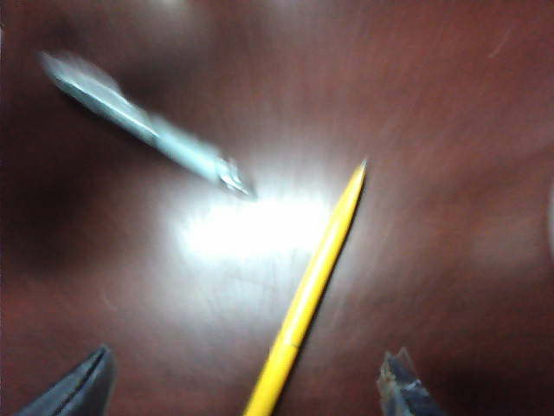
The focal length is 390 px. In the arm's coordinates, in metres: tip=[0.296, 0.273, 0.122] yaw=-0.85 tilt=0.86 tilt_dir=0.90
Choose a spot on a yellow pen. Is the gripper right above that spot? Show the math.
Yellow pen: at (312, 286)
Spot straight below the gripper: (294, 346)
Offset right in the picture ~ 0.008 m
Offset up in the picture ~ 0.024 m
Picture right, in the arm's axes = (cos(yaw), sin(yaw)) = (cos(-0.85), sin(-0.85)) = (0.660, -0.751)
Picture up, in the arm's axes = (-sin(yaw), cos(yaw)) = (0.751, 0.660)
Move = offset right * picture right + offset up * picture up = 0.008 * (0.660, -0.751) + 0.024 * (0.751, 0.660) = (0.023, 0.010) m
Goal = tip + move = (0.296, 0.273) + (0.023, 0.010) = (0.319, 0.283) m
Length of the move = sqrt(0.023**2 + 0.010**2) = 0.025 m
Lined up (within 0.02 m)? 0.025 >= 0.02, so no
